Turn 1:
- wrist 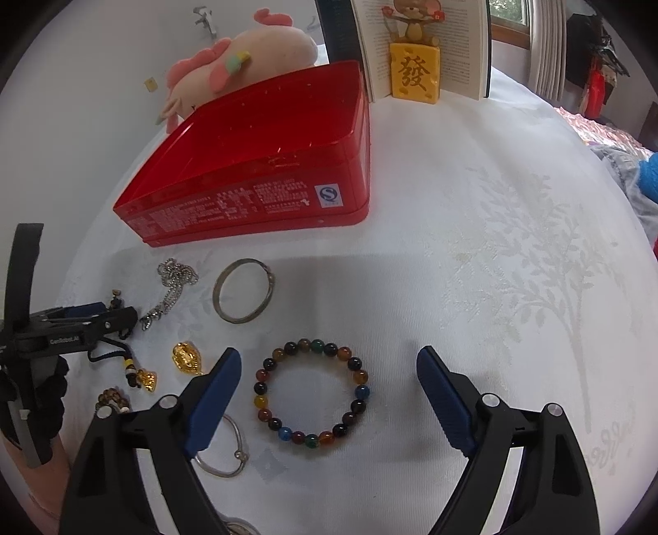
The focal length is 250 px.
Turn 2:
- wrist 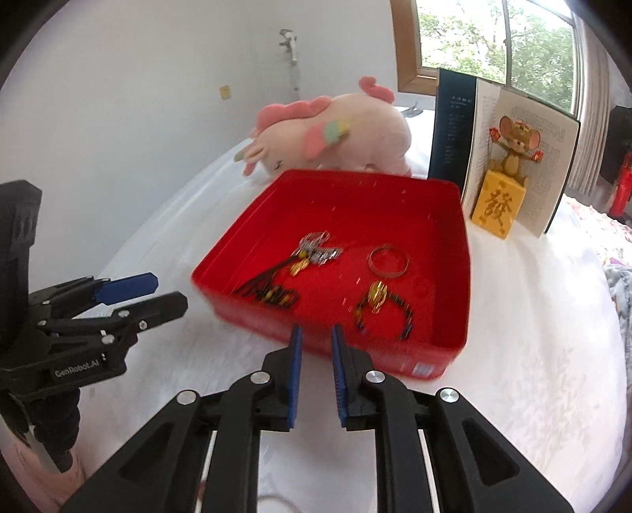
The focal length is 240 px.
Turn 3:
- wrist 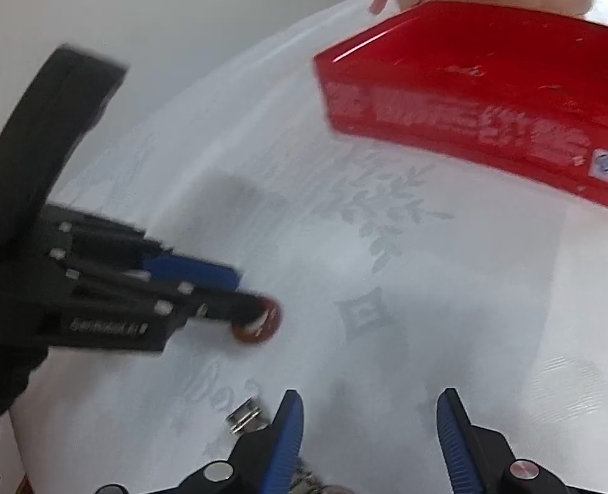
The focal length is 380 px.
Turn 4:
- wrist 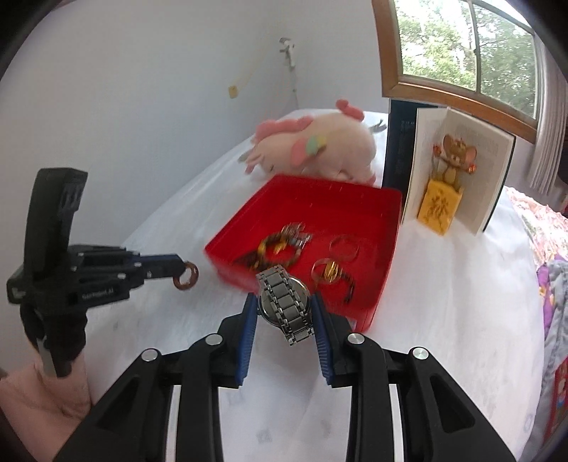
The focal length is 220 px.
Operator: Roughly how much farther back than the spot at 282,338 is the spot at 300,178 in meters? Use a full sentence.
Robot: The front-to-back separation from the spot at 282,338 back to the spot at 300,178 is 0.146 m.
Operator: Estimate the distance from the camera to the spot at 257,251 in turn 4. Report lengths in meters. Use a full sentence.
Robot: The camera depth at the spot at 257,251 in turn 4 is 0.372 m.
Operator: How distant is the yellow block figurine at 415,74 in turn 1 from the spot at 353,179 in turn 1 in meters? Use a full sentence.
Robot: The yellow block figurine at 415,74 in turn 1 lies at a distance from the spot at 353,179 in turn 1 of about 0.255 m.
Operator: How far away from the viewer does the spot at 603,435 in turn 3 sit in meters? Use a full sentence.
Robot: The photo places the spot at 603,435 in turn 3 at a depth of 0.106 m.
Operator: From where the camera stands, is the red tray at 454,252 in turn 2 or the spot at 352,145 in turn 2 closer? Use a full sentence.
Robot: When the red tray at 454,252 in turn 2 and the spot at 352,145 in turn 2 are compared by distance to the camera, the closer is the red tray at 454,252 in turn 2.
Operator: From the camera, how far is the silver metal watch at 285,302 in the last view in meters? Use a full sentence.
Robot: The photo places the silver metal watch at 285,302 in the last view at a depth of 0.117 m.
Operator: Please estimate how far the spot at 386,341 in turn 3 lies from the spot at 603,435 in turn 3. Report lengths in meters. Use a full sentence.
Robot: A straight line from the spot at 386,341 in turn 3 to the spot at 603,435 in turn 3 would be 0.112 m long.
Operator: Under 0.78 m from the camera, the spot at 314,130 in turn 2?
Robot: Yep.
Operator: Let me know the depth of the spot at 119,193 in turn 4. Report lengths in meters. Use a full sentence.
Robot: The spot at 119,193 in turn 4 has a depth from the camera of 0.915 m.
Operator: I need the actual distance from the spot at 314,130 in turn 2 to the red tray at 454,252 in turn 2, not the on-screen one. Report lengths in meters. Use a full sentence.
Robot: The spot at 314,130 in turn 2 and the red tray at 454,252 in turn 2 sit about 0.273 m from each other.
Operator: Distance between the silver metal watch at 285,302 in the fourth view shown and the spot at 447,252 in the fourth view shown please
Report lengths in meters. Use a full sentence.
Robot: The straight-line distance between the silver metal watch at 285,302 in the fourth view shown and the spot at 447,252 in the fourth view shown is 0.331 m.
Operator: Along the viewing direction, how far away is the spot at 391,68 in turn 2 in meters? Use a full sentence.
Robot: The camera depth at the spot at 391,68 in turn 2 is 1.159 m.
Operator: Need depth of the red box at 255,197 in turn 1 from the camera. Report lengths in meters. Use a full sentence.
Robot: The red box at 255,197 in turn 1 lies at roughly 0.163 m from the camera.
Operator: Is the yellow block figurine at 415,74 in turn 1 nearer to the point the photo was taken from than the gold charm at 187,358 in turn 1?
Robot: Nope.
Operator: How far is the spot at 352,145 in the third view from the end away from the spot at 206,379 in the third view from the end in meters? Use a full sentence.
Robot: The real-world distance between the spot at 352,145 in the third view from the end and the spot at 206,379 in the third view from the end is approximately 0.383 m.
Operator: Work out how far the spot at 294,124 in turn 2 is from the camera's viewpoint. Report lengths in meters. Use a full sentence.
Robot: The distance between the camera and the spot at 294,124 in turn 2 comes out to 0.350 m.
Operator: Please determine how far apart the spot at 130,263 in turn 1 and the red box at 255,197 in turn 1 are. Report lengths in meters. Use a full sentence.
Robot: In the real scene, the spot at 130,263 in turn 1 and the red box at 255,197 in turn 1 are separated by 0.206 m, point to point.
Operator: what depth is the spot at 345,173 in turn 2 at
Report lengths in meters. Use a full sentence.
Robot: The depth of the spot at 345,173 in turn 2 is 0.318 m.
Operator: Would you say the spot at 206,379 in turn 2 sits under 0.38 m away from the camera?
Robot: Yep.
